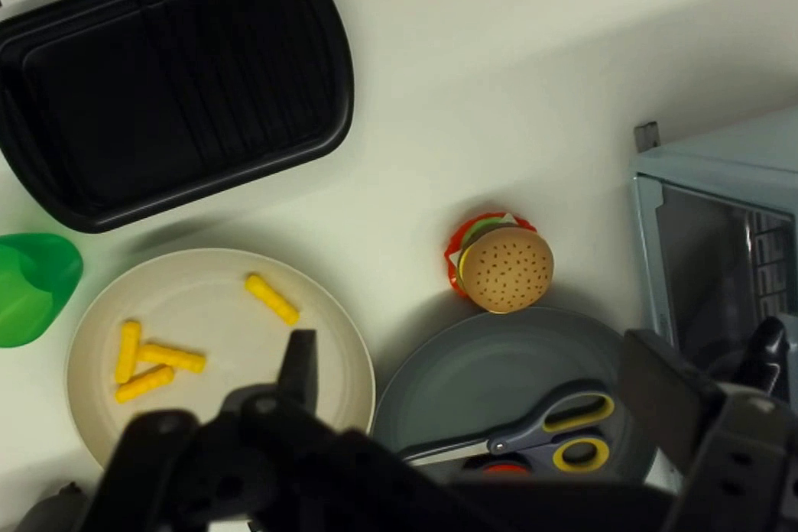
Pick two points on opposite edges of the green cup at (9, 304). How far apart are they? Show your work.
True size ≈ 8.2 cm
Edges: (9, 234), (9, 348)
Size in the image = 348 - 234 = 114 px
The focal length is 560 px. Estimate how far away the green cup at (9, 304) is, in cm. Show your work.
Depth = focal length · true size / size in the image = 560 · 8.2 / 114 = 40.3 cm
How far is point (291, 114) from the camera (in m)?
0.425
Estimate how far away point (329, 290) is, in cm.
47.2
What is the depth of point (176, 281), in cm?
45.5
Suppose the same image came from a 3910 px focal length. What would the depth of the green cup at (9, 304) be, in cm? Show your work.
Depth = focal length · true size / size in the image = 3910 · 8.2 / 114 = 281.2 cm
